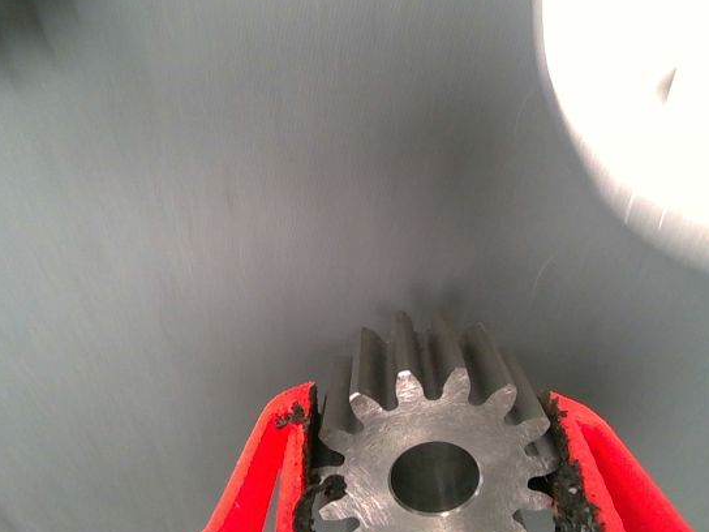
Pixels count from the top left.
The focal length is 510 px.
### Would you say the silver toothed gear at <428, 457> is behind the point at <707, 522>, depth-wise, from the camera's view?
no

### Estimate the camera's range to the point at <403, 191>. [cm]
12.3 centimetres

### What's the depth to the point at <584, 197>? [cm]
12.2 centimetres

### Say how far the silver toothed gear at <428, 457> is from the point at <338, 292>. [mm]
55 millimetres

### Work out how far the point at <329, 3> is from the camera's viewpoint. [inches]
4.4 inches

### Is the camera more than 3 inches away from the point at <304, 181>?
yes

